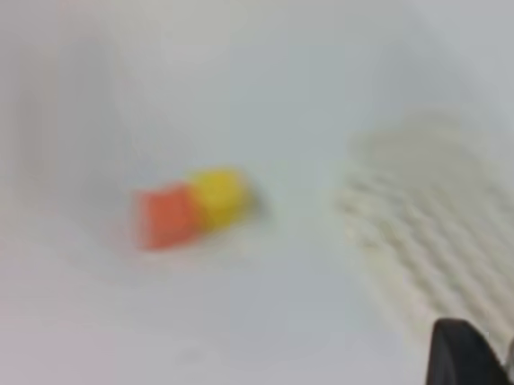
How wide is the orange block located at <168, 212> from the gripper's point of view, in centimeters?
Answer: 5cm.
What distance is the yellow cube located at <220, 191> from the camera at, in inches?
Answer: 17in.
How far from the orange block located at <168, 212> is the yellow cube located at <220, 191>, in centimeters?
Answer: 4cm.
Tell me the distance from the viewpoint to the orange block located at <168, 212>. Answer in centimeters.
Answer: 41cm.
